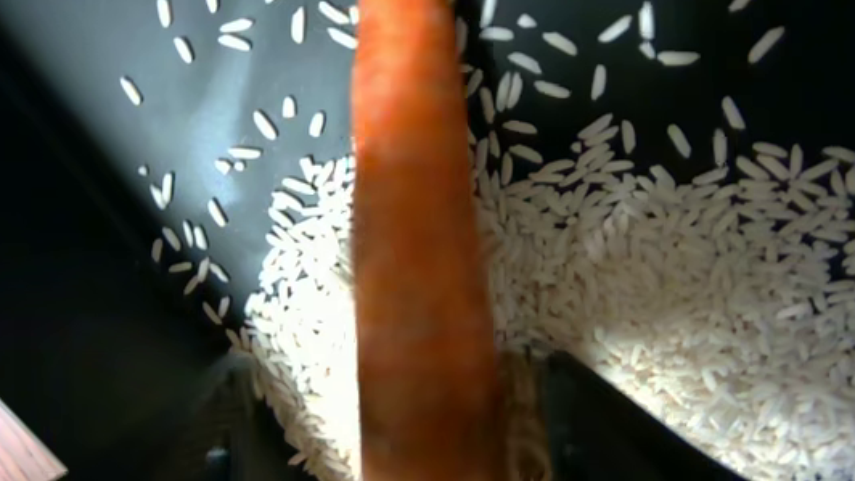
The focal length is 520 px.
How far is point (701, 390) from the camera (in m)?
0.117
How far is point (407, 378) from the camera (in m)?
0.082
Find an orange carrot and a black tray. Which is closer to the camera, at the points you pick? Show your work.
Orange carrot: at (420, 211), depth ≈ 8.3 cm
Black tray: at (71, 227), depth ≈ 11.6 cm
Compare the depths: 8.3 < 11.6
Answer: orange carrot
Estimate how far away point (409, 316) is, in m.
0.082
